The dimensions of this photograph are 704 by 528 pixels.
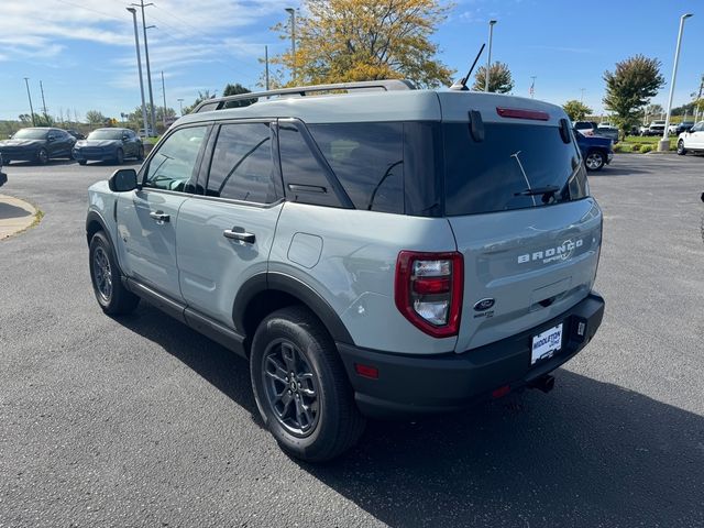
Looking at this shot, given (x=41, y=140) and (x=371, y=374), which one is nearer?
(x=371, y=374)

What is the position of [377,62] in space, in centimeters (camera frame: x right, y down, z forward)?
(110, -860, 2136)

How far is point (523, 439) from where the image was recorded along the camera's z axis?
2.95 m

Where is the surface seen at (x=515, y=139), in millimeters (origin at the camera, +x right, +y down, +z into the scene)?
(822, -628, 2523)

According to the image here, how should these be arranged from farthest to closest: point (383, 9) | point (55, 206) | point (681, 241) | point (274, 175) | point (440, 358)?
point (383, 9) → point (55, 206) → point (681, 241) → point (274, 175) → point (440, 358)

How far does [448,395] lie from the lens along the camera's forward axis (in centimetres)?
217

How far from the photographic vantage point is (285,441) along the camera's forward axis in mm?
2738

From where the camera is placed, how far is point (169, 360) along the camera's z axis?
154 inches

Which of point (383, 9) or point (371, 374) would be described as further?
point (383, 9)

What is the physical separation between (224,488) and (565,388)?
2.38 m

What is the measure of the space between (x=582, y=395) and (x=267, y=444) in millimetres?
2139

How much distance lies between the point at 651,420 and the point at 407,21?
21378mm

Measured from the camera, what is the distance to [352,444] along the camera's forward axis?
2.56 meters

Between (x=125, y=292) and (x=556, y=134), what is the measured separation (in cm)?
378

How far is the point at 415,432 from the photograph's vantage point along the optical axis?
3.02m

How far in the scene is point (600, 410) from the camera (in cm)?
324

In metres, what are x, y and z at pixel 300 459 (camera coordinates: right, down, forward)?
(-0.28, 1.05, 2.70)

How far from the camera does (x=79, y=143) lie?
21.1 meters

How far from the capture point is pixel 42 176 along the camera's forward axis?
17.6 meters

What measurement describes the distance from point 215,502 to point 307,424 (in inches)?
23.0

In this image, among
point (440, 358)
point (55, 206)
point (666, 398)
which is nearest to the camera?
point (440, 358)

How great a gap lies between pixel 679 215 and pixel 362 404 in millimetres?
10485

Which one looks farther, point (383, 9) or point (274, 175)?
point (383, 9)
